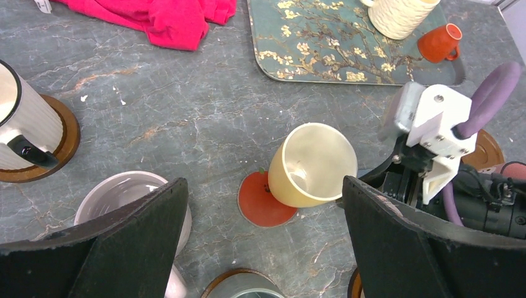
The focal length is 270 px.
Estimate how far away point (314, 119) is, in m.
0.433
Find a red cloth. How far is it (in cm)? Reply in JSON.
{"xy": [170, 20], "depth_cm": 37.4}
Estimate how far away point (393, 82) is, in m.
0.500
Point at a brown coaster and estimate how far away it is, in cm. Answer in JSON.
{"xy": [33, 173], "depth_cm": 29.7}
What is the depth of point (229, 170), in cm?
37.0
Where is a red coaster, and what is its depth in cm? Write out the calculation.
Location: (263, 211)
Endpoints: (244, 180), (280, 224)
Size in pixels = √((280 - 244)² + (224 - 180)²) = 57 px
Real size ≈ 7.7 cm
Depth = focal length × real size / size in pixels = 270 × 7.7 / 57 = 36.5 cm
